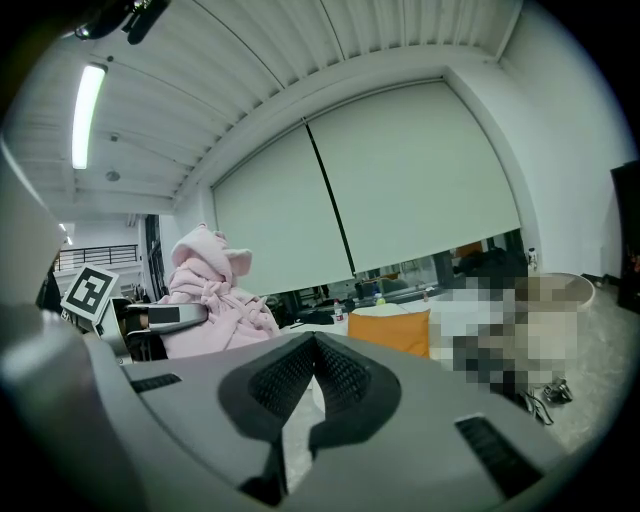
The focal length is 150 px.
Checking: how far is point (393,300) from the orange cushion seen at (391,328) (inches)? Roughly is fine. 26 in
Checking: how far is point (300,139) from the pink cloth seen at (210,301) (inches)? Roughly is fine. 71 in
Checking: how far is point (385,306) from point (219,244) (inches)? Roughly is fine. 41 in
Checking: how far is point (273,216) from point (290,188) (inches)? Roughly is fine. 14 in
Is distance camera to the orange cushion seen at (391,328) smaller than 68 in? yep
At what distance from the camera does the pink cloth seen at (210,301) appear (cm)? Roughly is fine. 17 cm
